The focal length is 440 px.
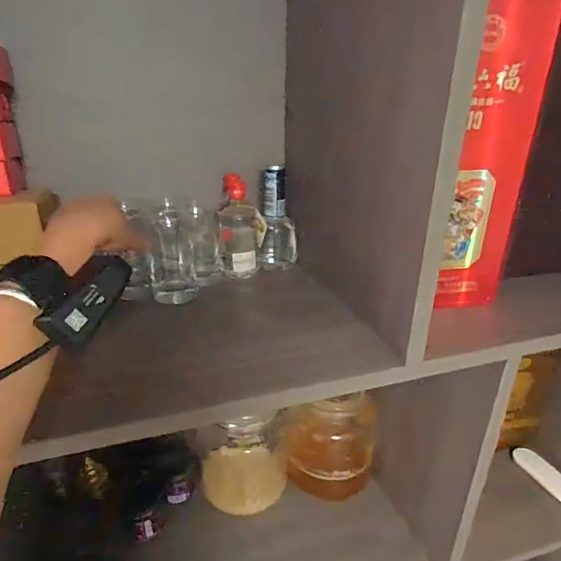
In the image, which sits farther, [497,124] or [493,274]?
[493,274]

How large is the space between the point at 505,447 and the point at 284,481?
15.33 inches

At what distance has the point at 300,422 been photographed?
0.67 metres

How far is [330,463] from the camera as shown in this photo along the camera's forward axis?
0.65 metres

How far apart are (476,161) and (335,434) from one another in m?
0.42

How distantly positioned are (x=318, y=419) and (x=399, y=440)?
14.4 centimetres

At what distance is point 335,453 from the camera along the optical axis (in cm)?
65.1

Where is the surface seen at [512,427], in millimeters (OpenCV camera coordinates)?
(398, 255, 753)

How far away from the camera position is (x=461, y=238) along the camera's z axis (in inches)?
18.17

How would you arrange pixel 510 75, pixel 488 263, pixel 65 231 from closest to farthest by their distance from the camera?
pixel 65 231 → pixel 510 75 → pixel 488 263

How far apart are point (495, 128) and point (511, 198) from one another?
7.2 cm

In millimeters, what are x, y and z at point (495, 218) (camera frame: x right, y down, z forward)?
(220, -61, 460)

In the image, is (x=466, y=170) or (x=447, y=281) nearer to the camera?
(x=466, y=170)

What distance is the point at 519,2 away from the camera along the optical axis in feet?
1.25

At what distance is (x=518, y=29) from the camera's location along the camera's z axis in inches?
15.38

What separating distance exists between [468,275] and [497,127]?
150mm

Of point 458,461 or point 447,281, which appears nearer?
point 447,281

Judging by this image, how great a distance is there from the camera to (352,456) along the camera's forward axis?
65.0 cm

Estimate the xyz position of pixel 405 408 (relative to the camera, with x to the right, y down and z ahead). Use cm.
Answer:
(19.9, 20.9, 69.7)

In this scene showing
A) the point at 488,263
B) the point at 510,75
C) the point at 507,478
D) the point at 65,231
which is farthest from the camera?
the point at 507,478

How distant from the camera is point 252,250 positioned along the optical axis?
546 millimetres

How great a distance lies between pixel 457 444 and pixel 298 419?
9.25 inches

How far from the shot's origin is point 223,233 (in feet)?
1.78
